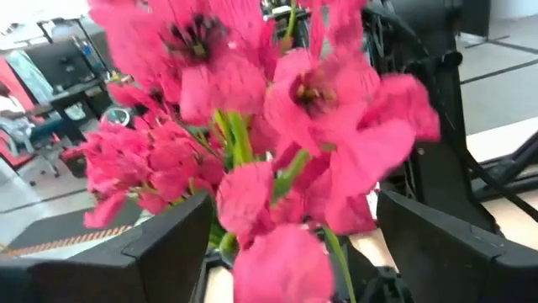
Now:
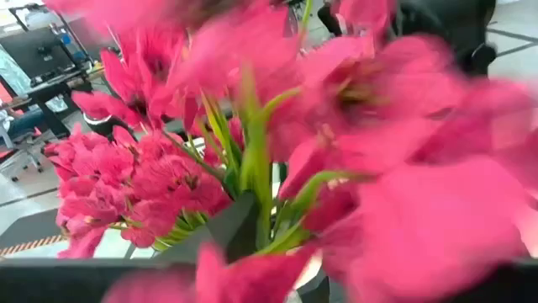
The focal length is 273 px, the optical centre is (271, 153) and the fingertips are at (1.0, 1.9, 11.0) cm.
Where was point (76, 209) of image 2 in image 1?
[105, 174]
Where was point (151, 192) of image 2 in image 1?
[166, 164]
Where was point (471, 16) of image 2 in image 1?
[439, 26]
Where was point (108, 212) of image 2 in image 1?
[132, 174]
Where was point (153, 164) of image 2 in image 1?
[168, 143]
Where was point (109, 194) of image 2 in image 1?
[132, 160]
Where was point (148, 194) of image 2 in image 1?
[163, 166]
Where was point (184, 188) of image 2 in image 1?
[193, 163]
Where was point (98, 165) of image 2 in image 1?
[121, 144]
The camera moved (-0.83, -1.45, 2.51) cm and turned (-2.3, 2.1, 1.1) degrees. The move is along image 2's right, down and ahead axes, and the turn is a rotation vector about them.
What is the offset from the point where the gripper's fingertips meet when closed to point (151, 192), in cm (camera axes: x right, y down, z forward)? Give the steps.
Same point in image 1: (166, 164)
Lens distortion: small
Without the rotation = (166, 164) rotated by (2.3, -2.1, -1.1) degrees = (155, 155)
Parallax in y = 155 - 192 = -37 px
Pixels from centre = 155 - 153 = 2 px
Depth = (focal length · move down - pixels from centre · move ahead) / parallax = (273 · (-1.45) - 2 · 2.51) / (-37) = (-395.85 - 5.02) / (-37) = -400.87 / (-37) = 10.8 cm
Right of the camera = (x - centre x) · depth / focal length = (151 - 271) · 10.8 / 273 = -4.7 cm
Down from the camera = (y - centre y) · depth / focal length = (192 - 153) · 10.8 / 273 = 1.5 cm
Offset = (right, down, depth) - fingertips = (-4.7, 1.5, 10.8) - (1.0, 1.9, 11.0) = (-5.7, -0.4, -0.2) cm
Between the fingers? no
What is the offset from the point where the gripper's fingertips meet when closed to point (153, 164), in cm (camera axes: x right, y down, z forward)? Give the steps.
Same point in image 1: (168, 143)
Lens distortion: small
Without the rotation = (168, 143) rotated by (2.3, -2.1, -1.1) degrees = (156, 134)
Parallax in y = 134 - 164 = -30 px
Pixels from centre = 134 - 153 = -19 px
Depth = (focal length · move down - pixels from centre · move ahead) / parallax = (273 · (-1.45) - (-19) · 2.51) / (-30) = (-395.85 - (-47.69)) / (-30) = -348.16 / (-30) = 11.6 cm
Right of the camera = (x - centre x) · depth / focal length = (153 - 271) · 11.6 / 273 = -5.0 cm
Down from the camera = (y - centre y) · depth / focal length = (164 - 153) · 11.6 / 273 = 0.5 cm
Offset = (right, down, depth) - fingertips = (-5.0, 0.5, 11.6) - (1.0, 1.9, 11.0) = (-6.0, -1.4, 0.6) cm
Between the fingers? no
